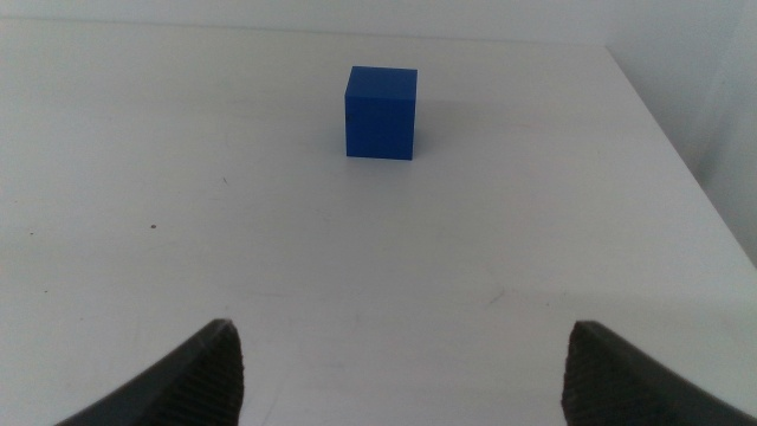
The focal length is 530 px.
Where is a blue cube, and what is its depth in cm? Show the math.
Pixel: (383, 111)
Edges: (377, 157), (382, 67)
Size in the image = sqrt((382 - 377)**2 + (157 - 67)**2) = 90 px
Actual size ~ 7.2 cm
Depth = focal length * actual size / size in the image = 530 * 7.2 / 90 = 42.4 cm
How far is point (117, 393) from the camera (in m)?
0.083
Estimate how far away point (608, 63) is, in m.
0.587
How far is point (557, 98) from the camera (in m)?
0.514
